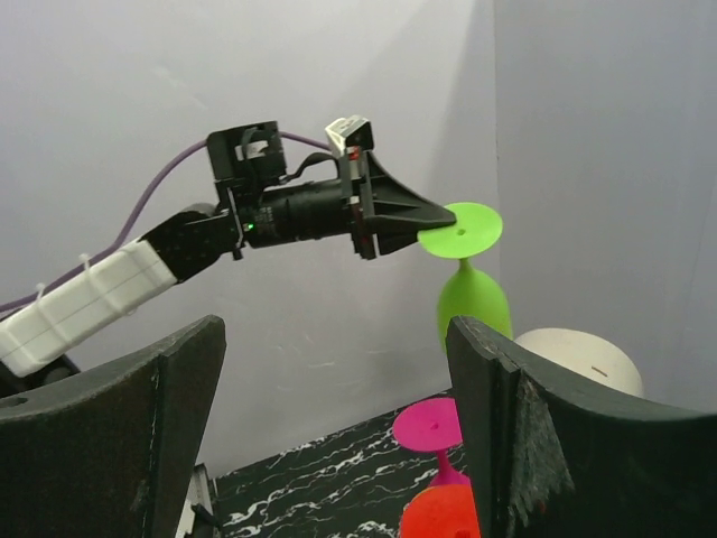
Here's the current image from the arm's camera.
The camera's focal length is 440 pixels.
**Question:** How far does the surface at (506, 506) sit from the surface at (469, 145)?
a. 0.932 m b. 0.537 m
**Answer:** a. 0.932 m

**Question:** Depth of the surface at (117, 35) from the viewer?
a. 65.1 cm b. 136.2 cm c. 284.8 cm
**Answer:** a. 65.1 cm

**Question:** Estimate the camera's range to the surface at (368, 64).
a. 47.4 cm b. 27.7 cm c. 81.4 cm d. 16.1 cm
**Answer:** c. 81.4 cm

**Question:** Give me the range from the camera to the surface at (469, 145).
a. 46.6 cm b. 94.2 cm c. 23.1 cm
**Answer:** b. 94.2 cm

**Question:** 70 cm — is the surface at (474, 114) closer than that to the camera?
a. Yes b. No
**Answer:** b. No

